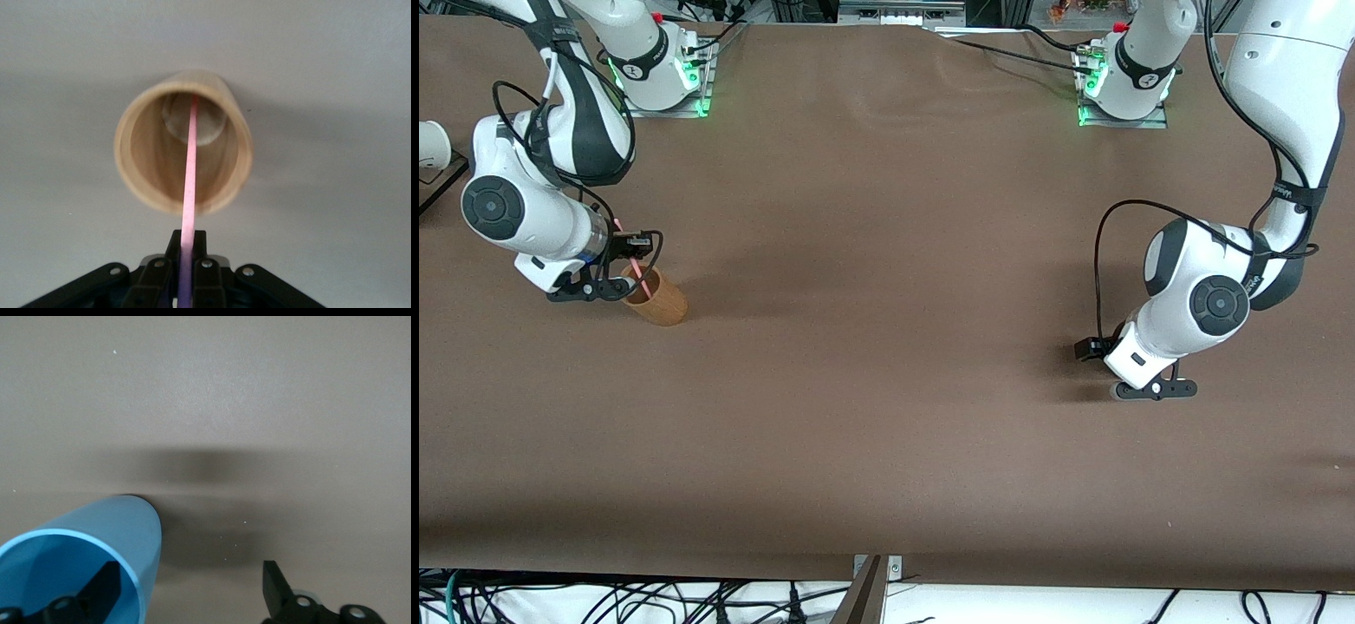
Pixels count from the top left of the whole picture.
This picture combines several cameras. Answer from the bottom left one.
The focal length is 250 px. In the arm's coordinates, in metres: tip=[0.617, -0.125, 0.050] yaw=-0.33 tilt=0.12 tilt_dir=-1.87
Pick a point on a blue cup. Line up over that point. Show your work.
Blue cup: at (96, 534)
Spot straight below the gripper: (195, 530)
Offset right in the picture ≈ -0.046 m
Offset up in the picture ≈ 0.038 m
Picture right, in the arm's axes = (cos(yaw), sin(yaw)) = (cos(-0.33), sin(-0.33)) = (0.946, -0.324)
Picture up, in the arm's axes = (-sin(yaw), cos(yaw)) = (0.324, 0.946)
Move = offset right × picture right + offset up × picture up = -0.046 × (0.946, -0.324) + 0.038 × (0.324, 0.946) = (-0.031, 0.051) m
New position = tip + move = (0.617, -0.125) + (-0.031, 0.051) = (0.586, -0.074) m
Length of the move = √((-0.031)² + 0.051²) = 0.060 m
Lined up before the move (within 0.02 m)? 0.060 ≥ 0.02, so no
